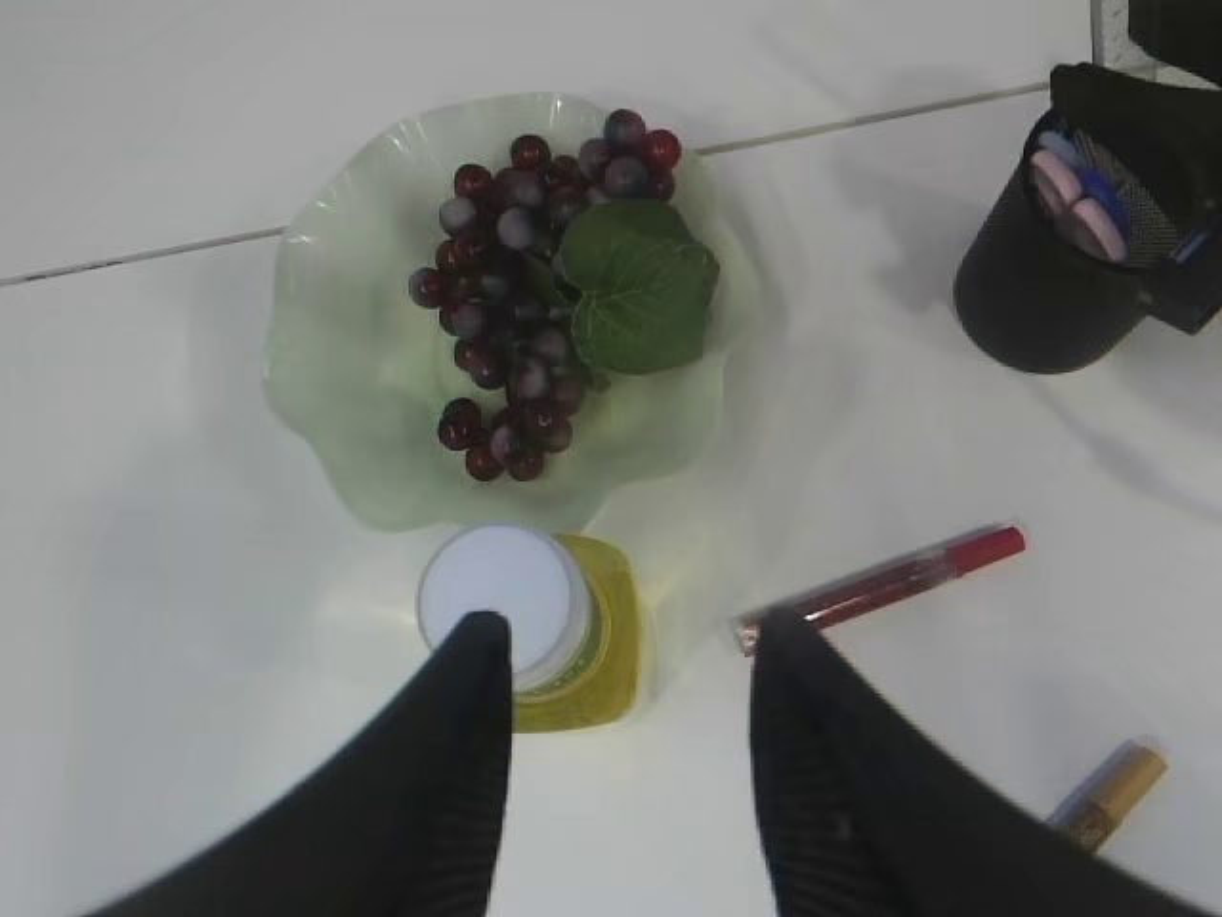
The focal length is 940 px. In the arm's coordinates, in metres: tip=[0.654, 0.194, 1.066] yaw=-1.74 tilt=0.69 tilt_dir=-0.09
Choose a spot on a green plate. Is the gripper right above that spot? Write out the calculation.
Green plate: pixel (363, 377)
Spot straight below the gripper: (663, 720)
Error right in the picture ≈ -0.142 m
Error up in the picture ≈ 0.155 m
Picture right, in the arm's axes = (cos(yaw), sin(yaw)) = (cos(-1.74), sin(-1.74)) = (-0.168, -0.986)
Picture up, in the arm's axes = (-sin(yaw), cos(yaw)) = (0.986, -0.168)
Move = error right × picture right + error up × picture up = -0.142 × (-0.168, -0.986) + 0.155 × (0.986, -0.168) = (0.177, 0.114) m
Target = tip + move = (0.654, 0.194) + (0.177, 0.114) = (0.831, 0.308) m
Distance to move = √(0.177² + 0.114²) = 0.211 m
Lined up (within 0.02 m)? 0.211 ≥ 0.02, so no
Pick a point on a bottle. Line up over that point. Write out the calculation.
Bottle: pixel (562, 591)
Spot straight below the gripper: (663, 720)
Error right in the picture ≈ -0.022 m
Error up in the picture ≈ 0.026 m
Picture right, in the arm's axes = (cos(yaw), sin(yaw)) = (cos(-1.74), sin(-1.74)) = (-0.168, -0.986)
Picture up, in the arm's axes = (-sin(yaw), cos(yaw)) = (0.986, -0.168)
Move = error right × picture right + error up × picture up = -0.022 × (-0.168, -0.986) + 0.026 × (0.986, -0.168) = (0.029, 0.017) m
Target = tip + move = (0.654, 0.194) + (0.029, 0.017) = (0.683, 0.211) m
Distance to move = √(0.029² + 0.017²) = 0.034 m
Lined up already (within 0.02 m)? 0.034 ≥ 0.02, so no
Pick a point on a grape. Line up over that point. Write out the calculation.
Grape: pixel (625, 125)
Spot straight below the gripper: (663, 720)
Error right in the picture ≈ -0.014 m
Error up in the picture ≈ 0.245 m
Picture right, in the arm's axes = (cos(yaw), sin(yaw)) = (cos(-1.74), sin(-1.74)) = (-0.168, -0.986)
Picture up, in the arm's axes = (-sin(yaw), cos(yaw)) = (0.986, -0.168)
Move = error right × picture right + error up × picture up = -0.014 × (-0.168, -0.986) + 0.245 × (0.986, -0.168) = (0.244, -0.027) m
Target = tip + move = (0.654, 0.194) + (0.244, -0.027) = (0.898, 0.167) m
Distance to move = √(0.244² + (-0.027)²) = 0.245 m
Lined up already (within 0.02 m)? 0.245 ≥ 0.02, so no
